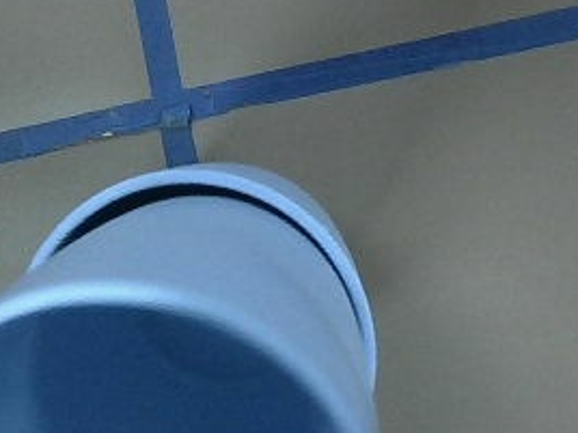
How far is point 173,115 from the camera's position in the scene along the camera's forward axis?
1.018ft

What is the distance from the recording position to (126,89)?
1.019 ft

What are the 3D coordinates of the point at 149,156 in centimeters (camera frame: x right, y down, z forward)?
(-4.4, -1.9, 31.3)

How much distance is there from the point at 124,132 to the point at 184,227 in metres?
0.11

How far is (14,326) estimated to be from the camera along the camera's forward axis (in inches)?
8.51

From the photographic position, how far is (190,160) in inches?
12.31

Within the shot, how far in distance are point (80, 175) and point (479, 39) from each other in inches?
5.14

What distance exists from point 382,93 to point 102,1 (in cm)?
9.1

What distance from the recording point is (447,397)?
0.32 m

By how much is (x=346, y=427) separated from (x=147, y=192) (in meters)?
0.14

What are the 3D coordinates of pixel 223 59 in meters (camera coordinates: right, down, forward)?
(-0.020, -0.048, 0.306)

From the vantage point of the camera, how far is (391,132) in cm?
30.5

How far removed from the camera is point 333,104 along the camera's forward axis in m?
0.30

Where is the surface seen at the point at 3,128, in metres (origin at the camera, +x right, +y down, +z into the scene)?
(-0.091, -0.028, 0.316)

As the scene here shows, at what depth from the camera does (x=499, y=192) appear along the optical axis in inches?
12.01

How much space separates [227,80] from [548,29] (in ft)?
0.32

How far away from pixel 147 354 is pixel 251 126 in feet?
0.25

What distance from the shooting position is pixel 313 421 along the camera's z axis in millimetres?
272
